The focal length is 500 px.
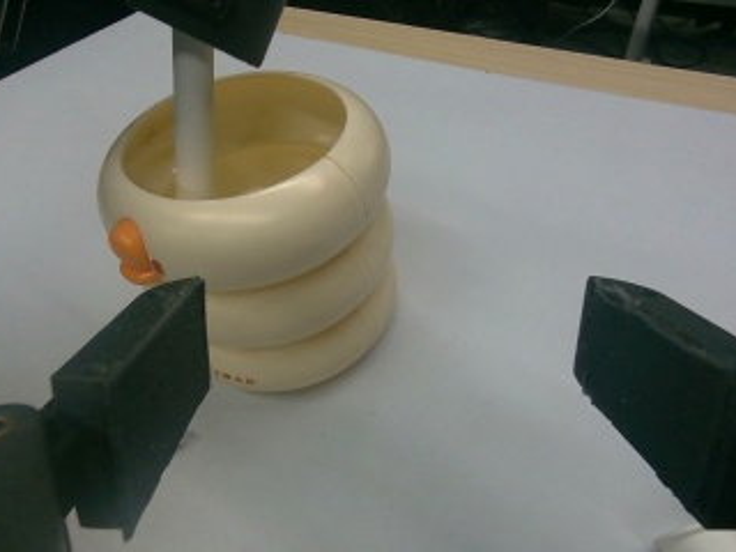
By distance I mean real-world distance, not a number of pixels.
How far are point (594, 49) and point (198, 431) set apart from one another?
160.0 cm

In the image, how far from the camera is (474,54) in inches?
17.15

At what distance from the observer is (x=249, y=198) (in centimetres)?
13.9

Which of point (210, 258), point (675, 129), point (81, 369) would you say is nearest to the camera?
point (81, 369)

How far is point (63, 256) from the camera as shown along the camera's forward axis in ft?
0.894

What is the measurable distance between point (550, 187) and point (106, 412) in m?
0.262

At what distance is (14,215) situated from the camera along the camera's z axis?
0.988 feet

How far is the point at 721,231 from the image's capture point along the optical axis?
245 millimetres

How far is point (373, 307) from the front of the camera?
197mm

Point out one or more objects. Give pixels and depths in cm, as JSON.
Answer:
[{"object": "orange knob", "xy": [132, 251], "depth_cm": 14.3}, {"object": "cup", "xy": [251, 251], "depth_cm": 14.2}]

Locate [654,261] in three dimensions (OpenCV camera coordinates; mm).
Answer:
(132, -7, 236)

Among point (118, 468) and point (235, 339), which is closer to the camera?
point (118, 468)

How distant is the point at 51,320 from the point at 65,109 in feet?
0.760

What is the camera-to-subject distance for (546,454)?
7.11 inches

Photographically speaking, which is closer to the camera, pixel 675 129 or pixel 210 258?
pixel 210 258

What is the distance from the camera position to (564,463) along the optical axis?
178 millimetres

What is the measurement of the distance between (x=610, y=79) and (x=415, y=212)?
226mm

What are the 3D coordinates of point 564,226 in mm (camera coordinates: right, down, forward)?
(99, -25, 256)
